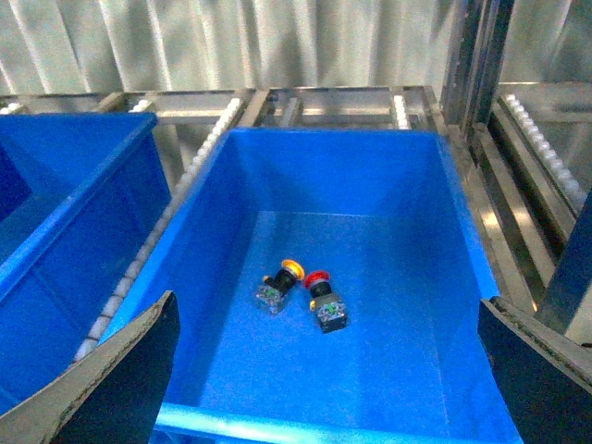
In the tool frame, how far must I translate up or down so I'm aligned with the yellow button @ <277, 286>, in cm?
The gripper should go 26.4 cm down.
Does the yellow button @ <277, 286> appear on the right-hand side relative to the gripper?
No.
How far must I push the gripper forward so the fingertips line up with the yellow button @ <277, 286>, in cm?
Around 33.3 cm forward.
